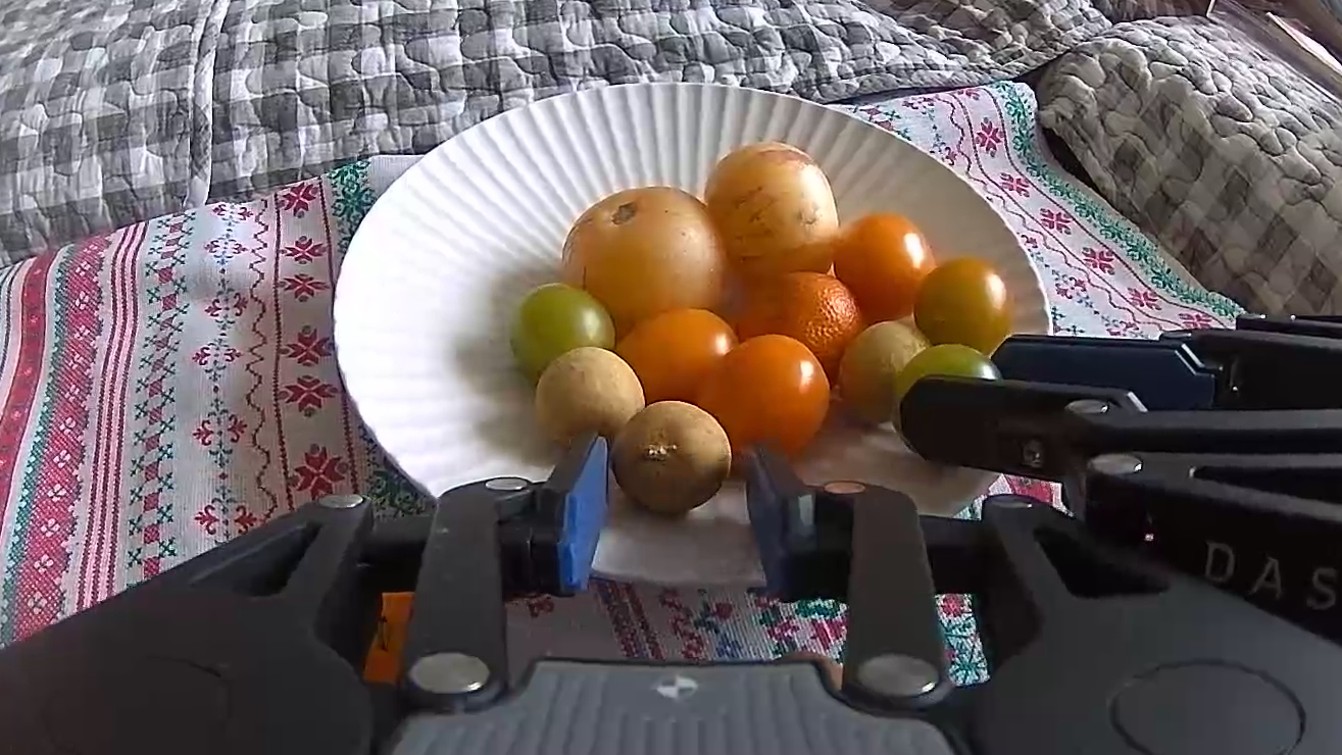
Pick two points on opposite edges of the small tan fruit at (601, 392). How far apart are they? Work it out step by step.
Actual span ≈ 2.6 cm
Endpoints: (535, 398), (641, 389)
Apparent span = √((641 - 535)² + (398 - 389)²) = 106 px
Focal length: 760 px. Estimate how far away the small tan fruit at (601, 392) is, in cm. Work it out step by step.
Depth = focal length · actual span / apparent span = 760 · 2.6 / 106 = 18.6 cm
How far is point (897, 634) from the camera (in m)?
0.066
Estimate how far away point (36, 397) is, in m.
0.200
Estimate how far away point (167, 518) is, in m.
0.172
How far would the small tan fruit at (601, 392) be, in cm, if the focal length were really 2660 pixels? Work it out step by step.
Depth = focal length · actual span / apparent span = 2660 · 2.6 / 106 = 65.2 cm
